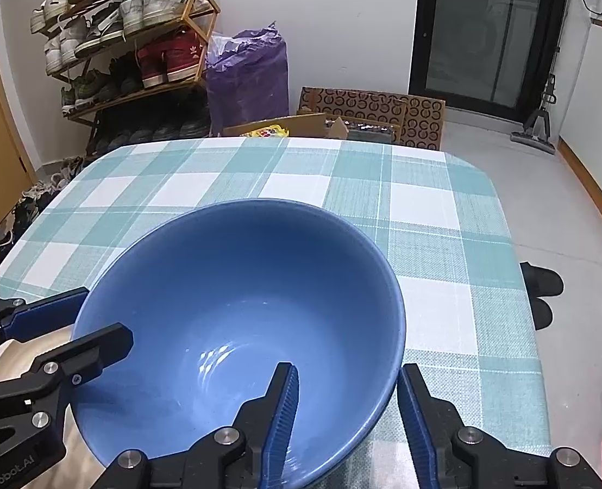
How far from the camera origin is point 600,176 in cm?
102.3

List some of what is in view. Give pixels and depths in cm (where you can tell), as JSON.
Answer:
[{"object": "beige plate", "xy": [27, 355]}, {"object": "large blue bowl", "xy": [233, 306], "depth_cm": 21.7}]

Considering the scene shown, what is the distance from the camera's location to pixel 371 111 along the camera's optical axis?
1047 millimetres

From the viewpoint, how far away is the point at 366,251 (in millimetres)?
165

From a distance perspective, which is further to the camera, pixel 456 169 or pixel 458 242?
pixel 456 169

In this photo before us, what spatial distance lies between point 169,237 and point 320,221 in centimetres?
9.5

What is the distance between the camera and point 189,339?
204mm

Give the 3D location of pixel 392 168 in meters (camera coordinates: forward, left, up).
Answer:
(0.416, -0.116, 0.101)

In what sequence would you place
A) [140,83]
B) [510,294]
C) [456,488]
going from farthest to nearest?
1. [140,83]
2. [510,294]
3. [456,488]

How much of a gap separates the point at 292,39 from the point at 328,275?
1074mm

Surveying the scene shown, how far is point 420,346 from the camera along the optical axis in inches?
9.03

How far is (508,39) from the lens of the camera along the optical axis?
1.231 metres

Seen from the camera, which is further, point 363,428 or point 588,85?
point 588,85

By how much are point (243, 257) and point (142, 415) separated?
0.116m

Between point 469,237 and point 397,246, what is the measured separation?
8.1 cm

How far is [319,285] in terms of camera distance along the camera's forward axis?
0.195m

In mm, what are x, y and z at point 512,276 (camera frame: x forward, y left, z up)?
(270, -199, -25)

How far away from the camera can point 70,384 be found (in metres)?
0.110
